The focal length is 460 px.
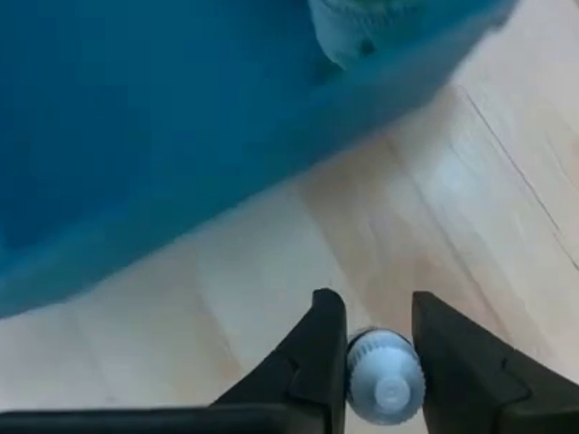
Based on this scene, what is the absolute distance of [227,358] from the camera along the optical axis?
155 mm

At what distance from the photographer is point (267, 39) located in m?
0.168

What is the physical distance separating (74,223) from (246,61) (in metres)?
0.085

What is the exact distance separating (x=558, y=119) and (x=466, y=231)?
0.049 meters

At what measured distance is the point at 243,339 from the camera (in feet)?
0.508

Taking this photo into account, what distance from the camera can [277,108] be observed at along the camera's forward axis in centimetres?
16.4

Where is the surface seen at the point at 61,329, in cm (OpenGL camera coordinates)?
(-7.9, -4.0, -16.7)

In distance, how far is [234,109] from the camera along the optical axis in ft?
0.548

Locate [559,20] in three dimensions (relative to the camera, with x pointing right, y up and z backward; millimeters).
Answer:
(93, 68, -150)

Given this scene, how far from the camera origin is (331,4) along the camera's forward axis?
10.0cm

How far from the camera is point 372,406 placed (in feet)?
0.260

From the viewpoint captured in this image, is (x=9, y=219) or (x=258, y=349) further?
(x=9, y=219)

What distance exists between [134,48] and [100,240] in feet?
0.322

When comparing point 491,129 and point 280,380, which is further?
point 491,129

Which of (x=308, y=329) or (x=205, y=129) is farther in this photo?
(x=205, y=129)

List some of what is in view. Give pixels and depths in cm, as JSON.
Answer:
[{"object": "green bottle", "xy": [366, 13], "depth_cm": 9.5}]

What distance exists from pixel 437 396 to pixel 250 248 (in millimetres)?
91

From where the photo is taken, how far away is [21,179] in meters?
0.179
